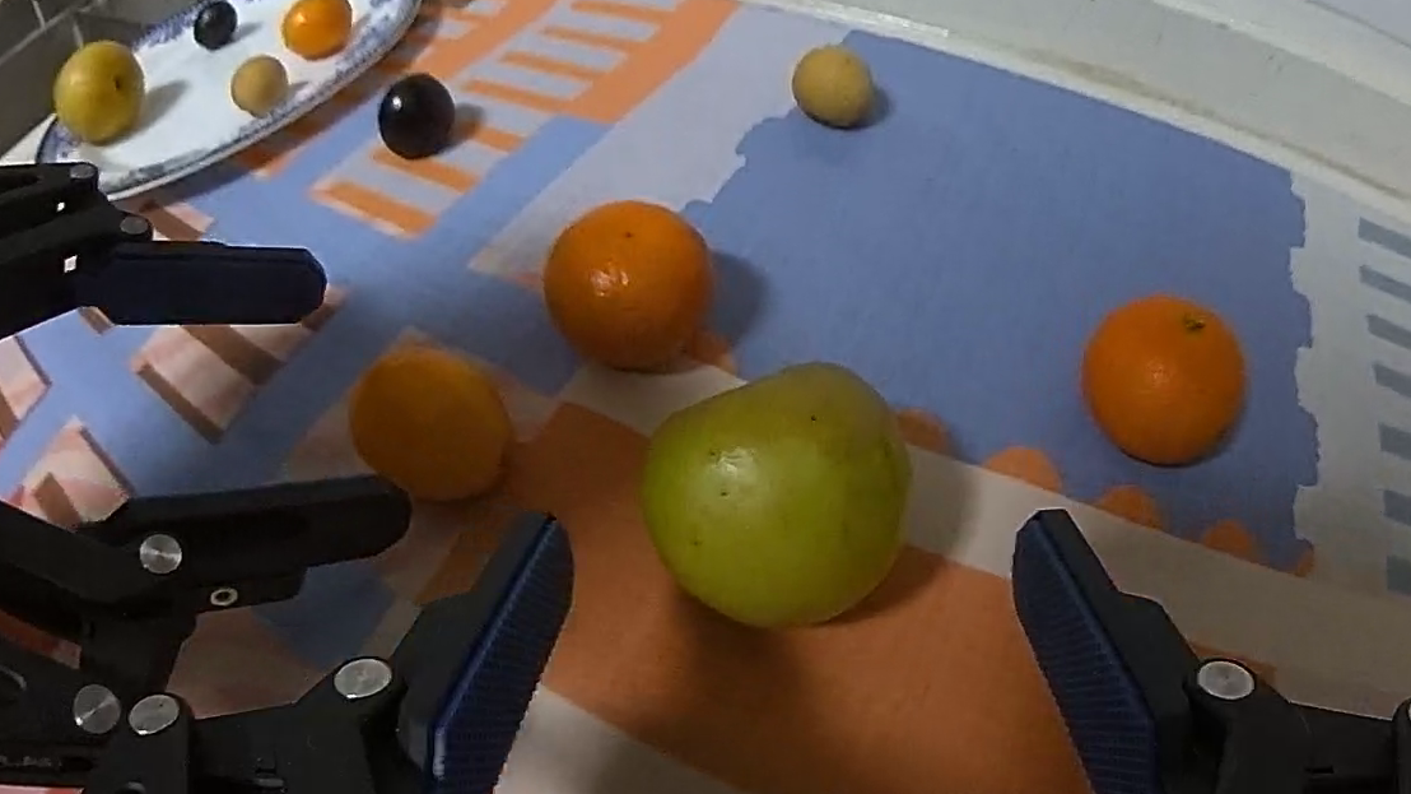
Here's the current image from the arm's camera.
Query: Can you tell me whether the large green fruit @ x=777, y=486 or the small dull yellow fruit @ x=833, y=83 is smaller in real life?
Result: small dull yellow fruit
Query: how far and which way, in camera directions (left/right, up/down, forward/back), is the small dull yellow fruit @ x=833, y=83 from the large green fruit @ x=777, y=486? Give it in cm.
Result: right: 1.6 / up: 10.4 / forward: 13.4
